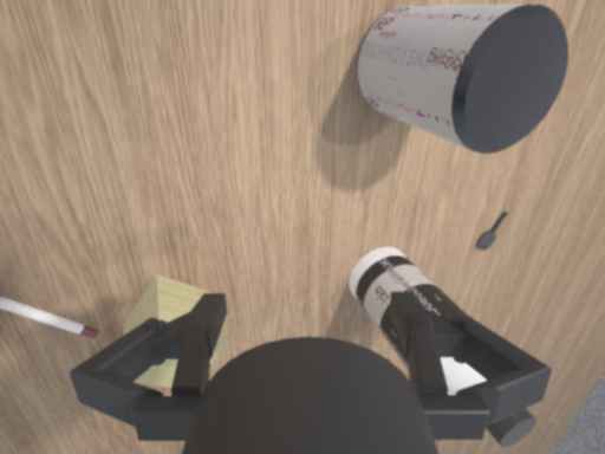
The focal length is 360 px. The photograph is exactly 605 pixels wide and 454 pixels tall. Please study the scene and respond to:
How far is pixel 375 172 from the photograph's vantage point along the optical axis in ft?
1.043

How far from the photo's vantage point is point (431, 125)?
21.2 cm

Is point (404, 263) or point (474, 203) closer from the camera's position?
point (404, 263)

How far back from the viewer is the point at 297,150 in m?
0.281

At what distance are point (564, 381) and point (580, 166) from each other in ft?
1.829

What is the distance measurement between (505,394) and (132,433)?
1.283ft

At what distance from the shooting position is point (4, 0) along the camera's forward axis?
0.601 ft

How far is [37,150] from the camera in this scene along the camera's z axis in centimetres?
22.0

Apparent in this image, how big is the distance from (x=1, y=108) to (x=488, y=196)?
414mm

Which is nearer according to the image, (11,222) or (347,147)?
(11,222)

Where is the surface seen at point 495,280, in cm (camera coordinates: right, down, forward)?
(25.3, 7.0, 47.2)

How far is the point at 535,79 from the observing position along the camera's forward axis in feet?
0.622

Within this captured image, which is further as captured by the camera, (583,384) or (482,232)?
(583,384)

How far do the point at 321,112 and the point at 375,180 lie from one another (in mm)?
83

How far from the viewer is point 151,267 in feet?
0.937

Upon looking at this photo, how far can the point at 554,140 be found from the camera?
0.381m

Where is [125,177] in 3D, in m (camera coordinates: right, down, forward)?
(-0.120, -0.033, 0.246)
